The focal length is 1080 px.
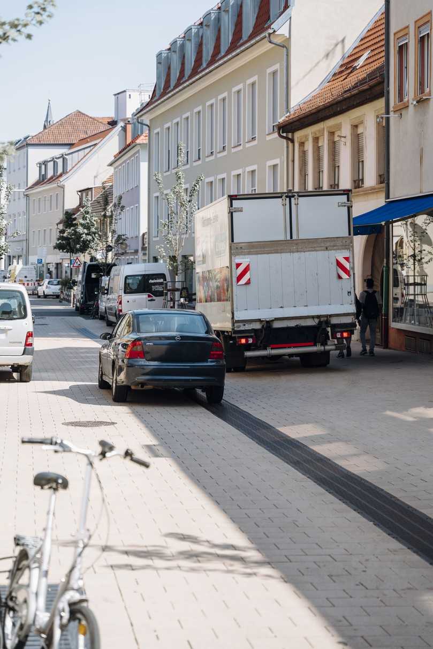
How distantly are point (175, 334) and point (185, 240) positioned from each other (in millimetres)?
33758

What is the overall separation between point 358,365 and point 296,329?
2.32m

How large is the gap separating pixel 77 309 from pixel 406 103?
111 feet

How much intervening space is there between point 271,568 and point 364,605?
888 millimetres

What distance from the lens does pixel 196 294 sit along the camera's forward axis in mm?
24594

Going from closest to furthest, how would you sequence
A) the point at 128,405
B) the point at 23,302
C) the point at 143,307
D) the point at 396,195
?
the point at 128,405
the point at 23,302
the point at 396,195
the point at 143,307

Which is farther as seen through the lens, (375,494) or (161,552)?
(375,494)

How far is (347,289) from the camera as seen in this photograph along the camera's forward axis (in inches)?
810

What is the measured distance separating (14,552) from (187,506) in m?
3.29

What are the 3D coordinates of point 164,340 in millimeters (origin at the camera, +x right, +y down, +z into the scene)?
(-751, 226, 15492)

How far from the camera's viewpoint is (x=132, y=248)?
209ft

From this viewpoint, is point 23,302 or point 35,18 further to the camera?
point 23,302

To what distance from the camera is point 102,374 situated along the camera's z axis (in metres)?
17.9

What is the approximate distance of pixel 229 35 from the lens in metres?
43.1

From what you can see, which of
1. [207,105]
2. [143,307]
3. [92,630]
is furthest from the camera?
[207,105]

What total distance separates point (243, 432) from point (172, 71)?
136ft

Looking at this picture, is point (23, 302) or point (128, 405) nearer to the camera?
point (128, 405)

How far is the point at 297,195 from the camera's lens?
20359mm

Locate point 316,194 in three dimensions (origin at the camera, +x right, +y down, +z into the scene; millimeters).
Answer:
(1895, -2468, 20500)

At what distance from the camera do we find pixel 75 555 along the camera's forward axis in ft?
13.0

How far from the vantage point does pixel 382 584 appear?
20.1ft

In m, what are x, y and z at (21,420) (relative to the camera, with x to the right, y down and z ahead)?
(-2.46, 1.21, 13.64)

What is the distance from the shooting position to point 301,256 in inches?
799
